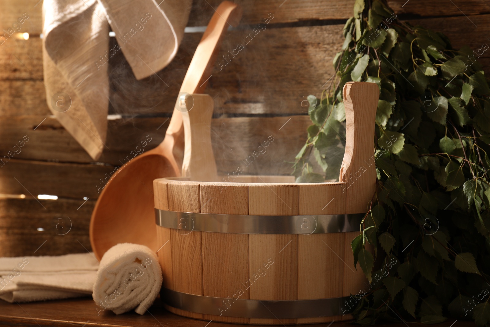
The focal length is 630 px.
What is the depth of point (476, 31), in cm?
101.5
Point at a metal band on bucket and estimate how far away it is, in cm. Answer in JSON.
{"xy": [258, 222], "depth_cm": 78.1}
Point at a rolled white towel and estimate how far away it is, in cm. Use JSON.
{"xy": [127, 279], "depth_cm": 86.0}
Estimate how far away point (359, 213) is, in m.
0.799
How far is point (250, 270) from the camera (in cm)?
78.8
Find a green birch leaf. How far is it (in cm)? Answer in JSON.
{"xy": [356, 247], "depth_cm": 76.5}
